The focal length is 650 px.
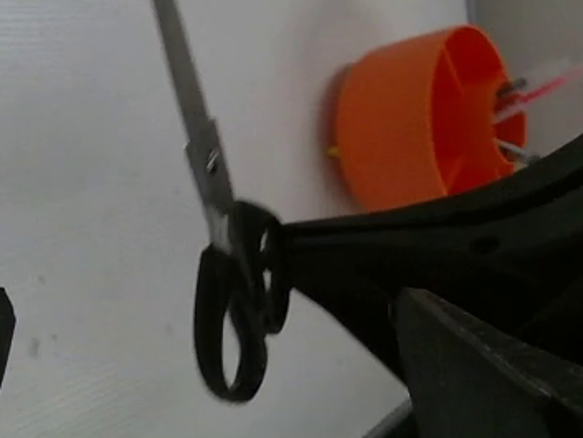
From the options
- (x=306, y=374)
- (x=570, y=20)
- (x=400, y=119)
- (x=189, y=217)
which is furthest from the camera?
(x=570, y=20)

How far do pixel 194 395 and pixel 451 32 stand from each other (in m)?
0.307

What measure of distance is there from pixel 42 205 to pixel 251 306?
0.569ft

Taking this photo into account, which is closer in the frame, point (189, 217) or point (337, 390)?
point (189, 217)

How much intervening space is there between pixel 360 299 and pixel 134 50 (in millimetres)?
227

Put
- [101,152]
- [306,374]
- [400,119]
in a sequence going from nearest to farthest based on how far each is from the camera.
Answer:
1. [101,152]
2. [400,119]
3. [306,374]

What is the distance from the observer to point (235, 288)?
0.196m

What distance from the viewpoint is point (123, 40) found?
1.203 ft

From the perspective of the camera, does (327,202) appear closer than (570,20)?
Yes

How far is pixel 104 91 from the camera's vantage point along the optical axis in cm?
35.6

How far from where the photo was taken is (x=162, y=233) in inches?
15.16

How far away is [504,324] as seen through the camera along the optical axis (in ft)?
0.654

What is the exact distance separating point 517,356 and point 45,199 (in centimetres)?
27.8

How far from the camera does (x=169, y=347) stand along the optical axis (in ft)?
1.267

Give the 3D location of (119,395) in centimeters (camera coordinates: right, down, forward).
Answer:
(-9.7, 10.0, 35.7)

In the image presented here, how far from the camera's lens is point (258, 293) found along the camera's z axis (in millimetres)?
205

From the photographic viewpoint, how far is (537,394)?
0.088 meters

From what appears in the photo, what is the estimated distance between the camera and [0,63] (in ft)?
1.014

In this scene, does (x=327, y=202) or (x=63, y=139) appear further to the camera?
(x=327, y=202)

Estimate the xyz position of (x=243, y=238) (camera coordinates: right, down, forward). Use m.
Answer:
(-0.015, 0.006, 0.203)

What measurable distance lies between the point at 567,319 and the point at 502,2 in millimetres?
653

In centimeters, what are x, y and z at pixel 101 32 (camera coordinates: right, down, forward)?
(-10.7, -10.5, 35.6)

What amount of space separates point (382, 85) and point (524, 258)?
0.306 m
